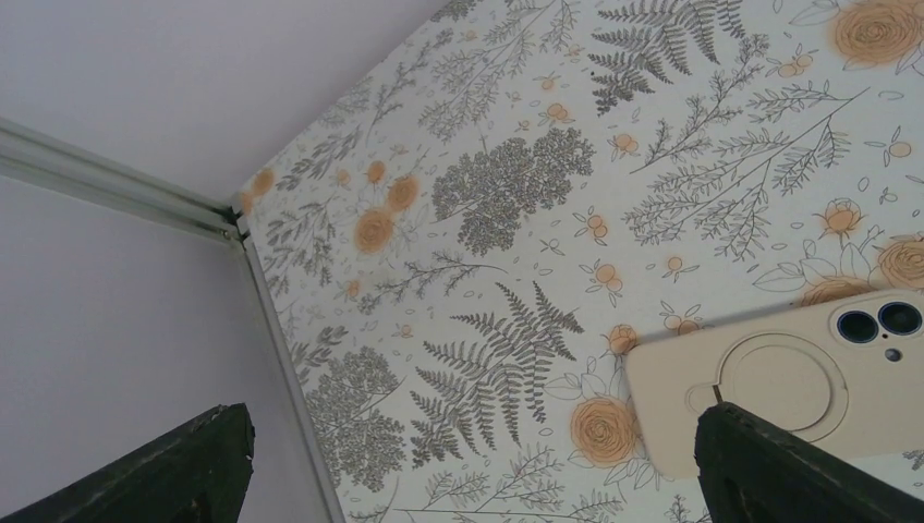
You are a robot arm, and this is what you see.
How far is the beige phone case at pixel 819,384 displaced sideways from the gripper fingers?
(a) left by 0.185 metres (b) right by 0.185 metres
b
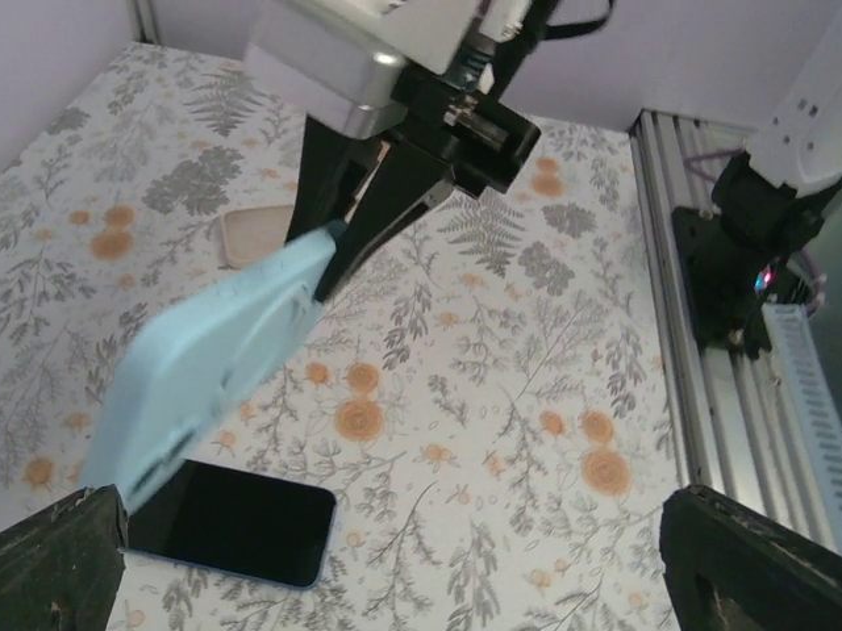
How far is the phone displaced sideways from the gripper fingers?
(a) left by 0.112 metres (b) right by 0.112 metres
a
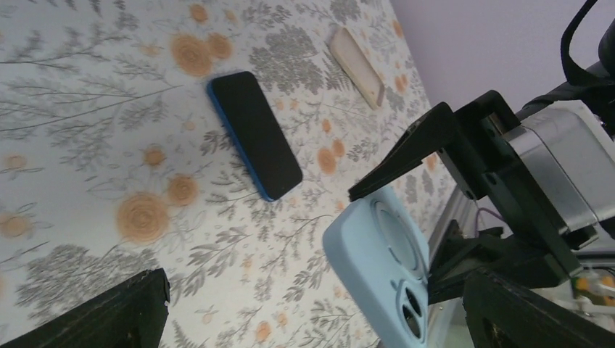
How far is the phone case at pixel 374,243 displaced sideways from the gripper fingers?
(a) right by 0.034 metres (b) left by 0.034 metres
a
